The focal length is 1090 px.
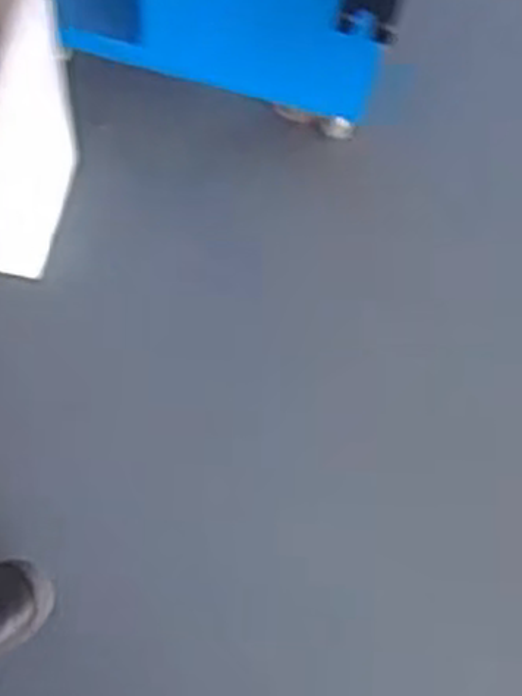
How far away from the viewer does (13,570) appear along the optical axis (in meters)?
1.375

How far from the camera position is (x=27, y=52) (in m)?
1.276

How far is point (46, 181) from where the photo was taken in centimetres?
128.0

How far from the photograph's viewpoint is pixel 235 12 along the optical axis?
1439 mm

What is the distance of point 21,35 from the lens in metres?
1.271

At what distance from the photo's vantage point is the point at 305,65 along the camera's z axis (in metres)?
1.474

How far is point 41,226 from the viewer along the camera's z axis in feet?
4.511

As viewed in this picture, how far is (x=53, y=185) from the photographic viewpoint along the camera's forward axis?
4.279 feet

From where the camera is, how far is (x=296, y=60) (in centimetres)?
147.3
